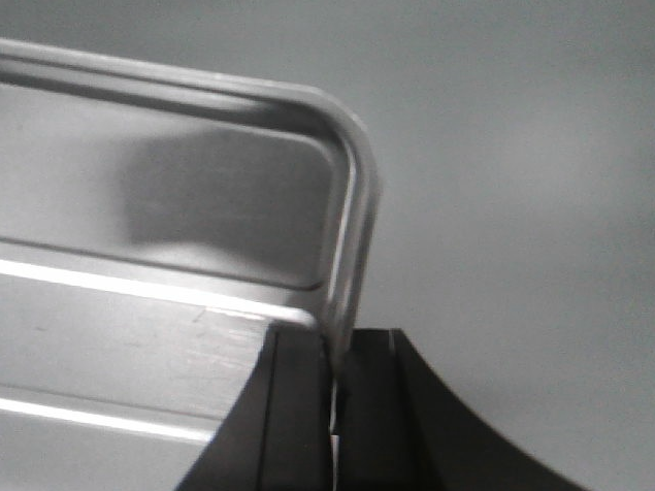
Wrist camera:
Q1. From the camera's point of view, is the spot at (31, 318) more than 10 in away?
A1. nope

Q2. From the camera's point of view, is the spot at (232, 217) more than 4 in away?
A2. yep

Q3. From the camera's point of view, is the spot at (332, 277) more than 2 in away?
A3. yep

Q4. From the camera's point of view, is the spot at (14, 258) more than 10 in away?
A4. nope

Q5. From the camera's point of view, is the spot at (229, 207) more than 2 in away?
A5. yep

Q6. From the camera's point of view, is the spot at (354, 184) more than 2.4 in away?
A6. yep

